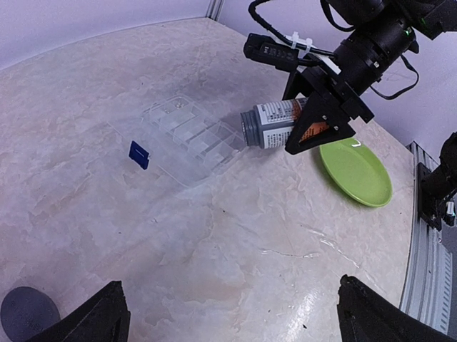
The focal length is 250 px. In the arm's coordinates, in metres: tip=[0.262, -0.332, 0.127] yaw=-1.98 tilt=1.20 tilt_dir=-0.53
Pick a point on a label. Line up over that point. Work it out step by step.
Label: pixel (281, 110)
Spot straight below the gripper: (189, 325)
Gap right in the picture ~ 0.071 m
Gap up in the picture ~ 0.202 m
Picture right, in the arm's axes = (cos(yaw), sin(yaw)) = (cos(-1.98), sin(-1.98)) = (-0.398, -0.917)
Picture up, in the arm's axes = (-sin(yaw), cos(yaw)) = (0.917, -0.398)
Move = gap right * picture right + gap up * picture up = 0.071 * (-0.398, -0.917) + 0.202 * (0.917, -0.398) = (0.157, -0.146) m
New position = tip + move = (0.262, -0.332) + (0.157, -0.146) = (0.419, -0.478) m
Distance to move = sqrt(0.157**2 + (-0.146)**2) = 0.214 m
Lined up already (within 0.02 m)? 0.214 >= 0.02, so no
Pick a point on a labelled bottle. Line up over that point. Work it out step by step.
Labelled bottle: pixel (268, 124)
Spot straight below the gripper: (189, 325)
Gap right in the picture ~ 0.059 m
Gap up in the picture ~ 0.190 m
Picture right, in the arm's axes = (cos(yaw), sin(yaw)) = (cos(-1.98), sin(-1.98)) = (-0.398, -0.917)
Picture up, in the arm's axes = (-sin(yaw), cos(yaw)) = (0.917, -0.398)
Move = gap right * picture right + gap up * picture up = 0.059 * (-0.398, -0.917) + 0.190 * (0.917, -0.398) = (0.151, -0.130) m
New position = tip + move = (0.262, -0.332) + (0.151, -0.130) = (0.413, -0.462) m
Distance to move = sqrt(0.151**2 + (-0.130)**2) = 0.199 m
Lined up already (within 0.02 m)? 0.199 >= 0.02, so no
